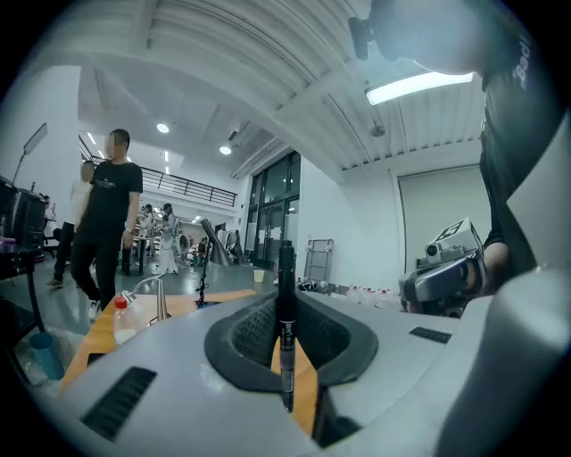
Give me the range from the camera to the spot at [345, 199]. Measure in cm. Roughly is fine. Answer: 263 cm
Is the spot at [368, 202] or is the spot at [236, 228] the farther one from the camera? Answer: the spot at [236, 228]
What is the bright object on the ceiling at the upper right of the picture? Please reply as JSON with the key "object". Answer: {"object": "ceiling light"}
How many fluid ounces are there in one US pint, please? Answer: There are 16 US fluid ounces in one US pint.
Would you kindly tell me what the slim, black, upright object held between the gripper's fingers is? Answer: It appears to be a marker pen.
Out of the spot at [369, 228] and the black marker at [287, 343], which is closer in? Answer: the black marker at [287, 343]
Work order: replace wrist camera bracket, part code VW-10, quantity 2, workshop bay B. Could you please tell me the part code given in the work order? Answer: The part code is VW-10.
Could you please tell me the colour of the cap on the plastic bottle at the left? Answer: The bottle's cap is red.
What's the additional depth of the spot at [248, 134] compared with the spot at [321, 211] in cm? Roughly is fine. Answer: 72 cm
